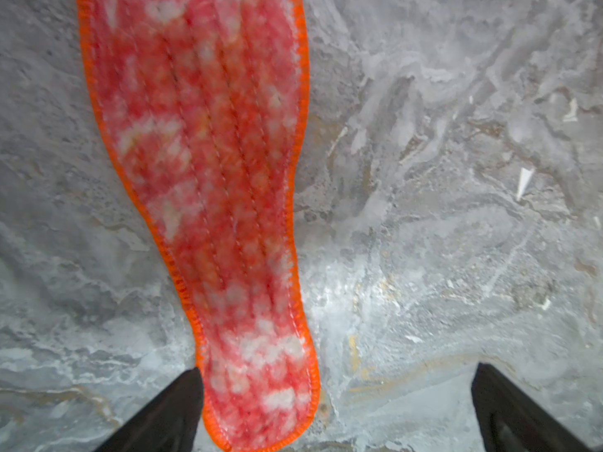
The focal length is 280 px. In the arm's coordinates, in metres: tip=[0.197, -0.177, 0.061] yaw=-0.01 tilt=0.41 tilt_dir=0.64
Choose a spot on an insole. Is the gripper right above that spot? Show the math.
Insole: pixel (196, 56)
Spot straight below the gripper: (308, 312)
Offset right in the picture ≈ -0.038 m
Offset up in the picture ≈ 0.103 m
Picture right, in the arm's axes = (cos(yaw), sin(yaw)) = (cos(-0.01), sin(-0.01)) = (1.000, -0.010)
Picture up, in the arm's axes = (-sin(yaw), cos(yaw)) = (0.010, 1.000)
Move = offset right · picture right + offset up · picture up = -0.038 · (1.000, -0.010) + 0.103 · (0.010, 1.000) = (-0.037, 0.103) m
Target = tip + move = (0.197, -0.177) + (-0.037, 0.103) = (0.160, -0.074) m
Distance to move = √((-0.037)² + 0.103²) = 0.109 m
Lined up (within 0.02 m)? 0.109 ≥ 0.02, so no
